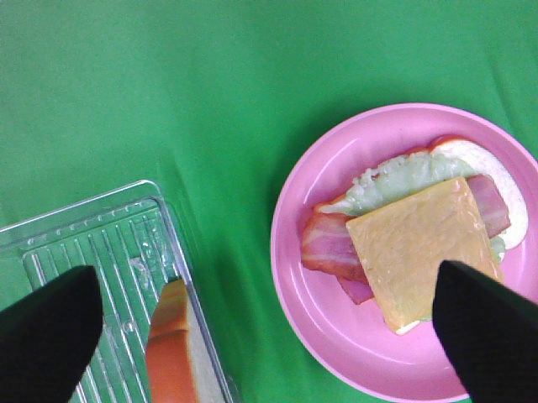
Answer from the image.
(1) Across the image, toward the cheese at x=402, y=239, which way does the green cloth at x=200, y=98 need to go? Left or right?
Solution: right
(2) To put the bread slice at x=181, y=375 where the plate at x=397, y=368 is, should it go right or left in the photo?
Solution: right
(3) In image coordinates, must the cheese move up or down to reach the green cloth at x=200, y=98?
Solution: up
